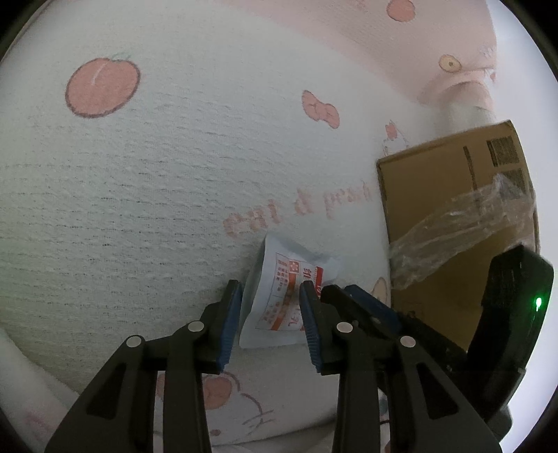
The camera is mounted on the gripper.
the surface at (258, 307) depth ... 11.7 centimetres
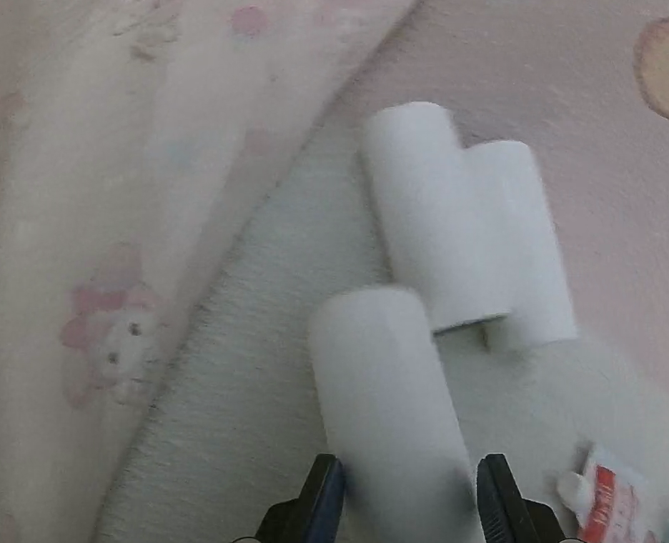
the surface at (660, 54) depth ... 17.0 centimetres
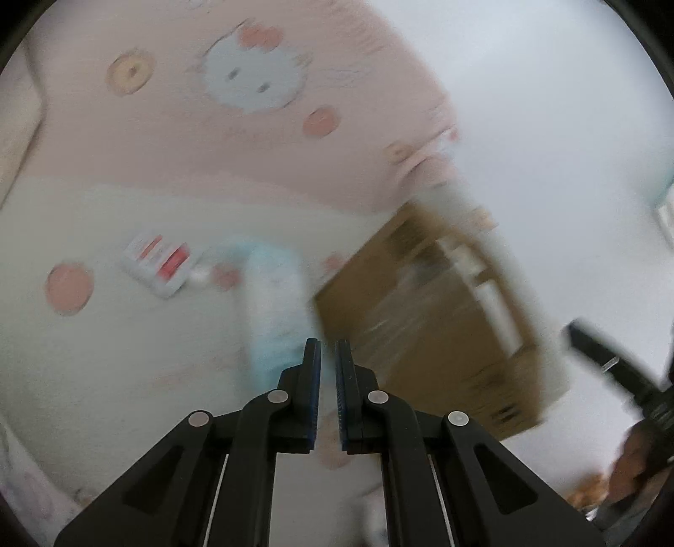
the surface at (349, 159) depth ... 49.8 centimetres
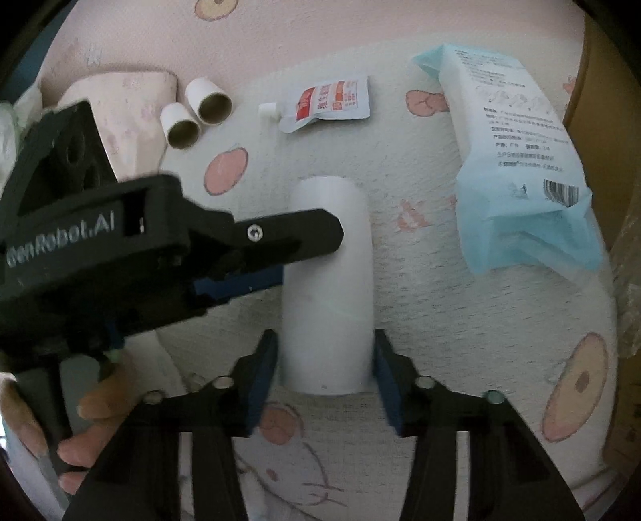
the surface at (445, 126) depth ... 13.8 centimetres
